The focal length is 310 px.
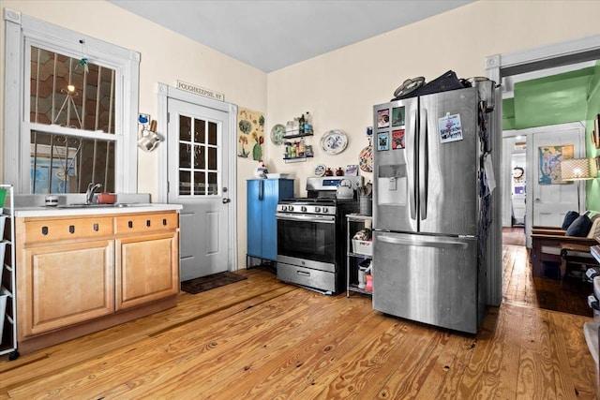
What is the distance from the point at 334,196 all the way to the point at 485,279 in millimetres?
1751

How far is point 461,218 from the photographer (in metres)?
2.20

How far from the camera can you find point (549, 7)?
2549mm

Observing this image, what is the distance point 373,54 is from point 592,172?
3941 mm

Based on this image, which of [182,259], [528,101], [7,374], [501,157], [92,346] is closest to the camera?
[7,374]

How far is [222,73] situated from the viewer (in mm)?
3898

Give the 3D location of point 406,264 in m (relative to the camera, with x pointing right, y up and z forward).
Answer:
(0.83, -0.50, 2.41)

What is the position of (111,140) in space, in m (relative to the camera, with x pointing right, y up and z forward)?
(-1.79, 0.57, 2.94)

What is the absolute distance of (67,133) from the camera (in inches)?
106

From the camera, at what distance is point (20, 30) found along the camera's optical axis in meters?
2.37

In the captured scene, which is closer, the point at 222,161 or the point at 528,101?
the point at 222,161

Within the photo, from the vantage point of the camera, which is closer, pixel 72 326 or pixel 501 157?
pixel 72 326

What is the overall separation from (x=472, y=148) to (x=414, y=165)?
1.31 feet

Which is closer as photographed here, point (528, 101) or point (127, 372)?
point (127, 372)

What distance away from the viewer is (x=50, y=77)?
2.59 m

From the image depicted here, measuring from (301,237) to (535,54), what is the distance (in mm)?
2651

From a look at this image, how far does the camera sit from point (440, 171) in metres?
2.28

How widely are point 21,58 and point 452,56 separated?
368cm

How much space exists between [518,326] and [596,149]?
11.7 ft

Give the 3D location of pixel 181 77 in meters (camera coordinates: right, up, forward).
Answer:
(-1.32, 1.37, 3.45)

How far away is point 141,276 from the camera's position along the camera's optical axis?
2.47 metres

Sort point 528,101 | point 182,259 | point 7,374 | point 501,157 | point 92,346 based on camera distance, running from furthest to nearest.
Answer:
1. point 528,101
2. point 182,259
3. point 501,157
4. point 92,346
5. point 7,374

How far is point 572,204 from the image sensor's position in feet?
19.2
